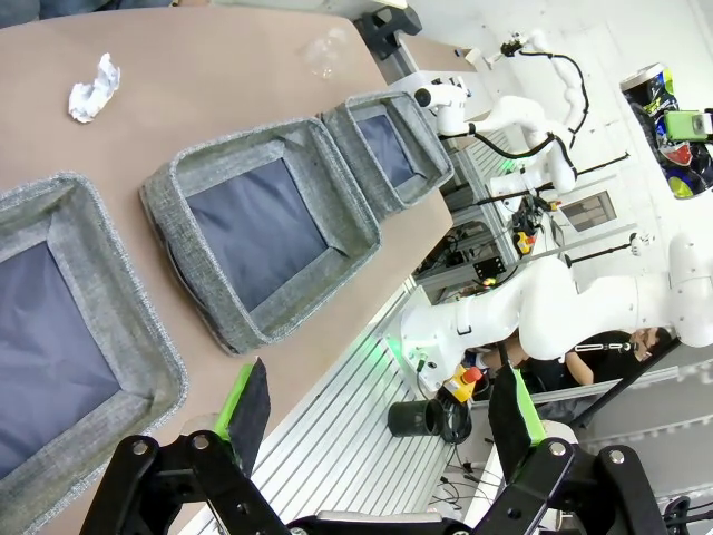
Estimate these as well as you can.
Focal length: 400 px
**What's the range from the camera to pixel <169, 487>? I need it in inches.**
3.5 inches

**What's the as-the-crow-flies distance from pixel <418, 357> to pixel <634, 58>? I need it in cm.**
267.2 centimeters

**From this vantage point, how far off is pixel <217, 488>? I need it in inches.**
3.1 inches

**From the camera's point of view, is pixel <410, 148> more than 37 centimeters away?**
Yes

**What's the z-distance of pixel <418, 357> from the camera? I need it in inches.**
33.2 inches

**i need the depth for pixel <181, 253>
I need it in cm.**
39.7 centimeters

